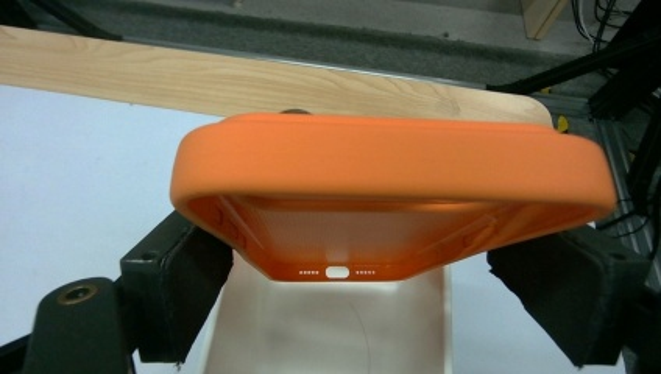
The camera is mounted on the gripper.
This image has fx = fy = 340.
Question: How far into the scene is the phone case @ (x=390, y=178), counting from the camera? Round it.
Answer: 5 cm

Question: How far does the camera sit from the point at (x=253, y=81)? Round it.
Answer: 35 cm

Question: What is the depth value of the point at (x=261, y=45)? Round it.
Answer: 128 cm

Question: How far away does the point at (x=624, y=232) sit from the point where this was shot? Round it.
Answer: 93 cm

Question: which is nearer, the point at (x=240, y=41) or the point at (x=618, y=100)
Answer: the point at (x=618, y=100)

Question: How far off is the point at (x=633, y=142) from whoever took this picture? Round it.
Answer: 105 cm

